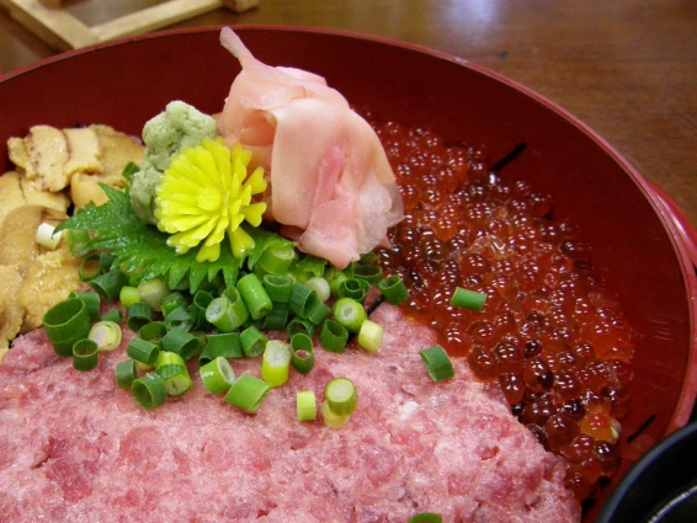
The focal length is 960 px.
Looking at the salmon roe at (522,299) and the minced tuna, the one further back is the salmon roe.
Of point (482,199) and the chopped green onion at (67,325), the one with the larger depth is point (482,199).
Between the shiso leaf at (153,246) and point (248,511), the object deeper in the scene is the shiso leaf at (153,246).
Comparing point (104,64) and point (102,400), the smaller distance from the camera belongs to point (102,400).
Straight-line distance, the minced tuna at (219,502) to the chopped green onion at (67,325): two inches.
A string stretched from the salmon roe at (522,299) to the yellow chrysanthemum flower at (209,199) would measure three inches.
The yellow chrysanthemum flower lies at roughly eight inches from the camera.
